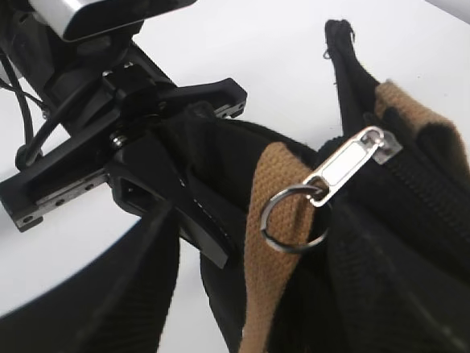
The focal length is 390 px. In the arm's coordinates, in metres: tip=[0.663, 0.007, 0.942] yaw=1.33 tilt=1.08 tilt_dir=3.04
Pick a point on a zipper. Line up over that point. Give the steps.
Zipper: at (451, 203)
Spot straight below the gripper: (268, 254)
Gap right in the picture ≈ 0.054 m
Gap up in the picture ≈ -0.002 m
Picture right, in the arm's axes = (cos(yaw), sin(yaw)) = (cos(1.33), sin(1.33)) = (0.238, 0.971)
Picture up, in the arm's axes = (-sin(yaw), cos(yaw)) = (-0.971, 0.238)
Move = gap right × picture right + gap up × picture up = 0.054 × (0.238, 0.971) + (-0.002) × (-0.971, 0.238) = (0.015, 0.052) m
Goal = tip + move = (0.663, 0.007) + (0.015, 0.052) = (0.678, 0.059) m
Distance to move = √(0.015² + 0.052²) = 0.054 m
Lined up before moving (within 0.02 m)? 0.054 ≥ 0.02, so no
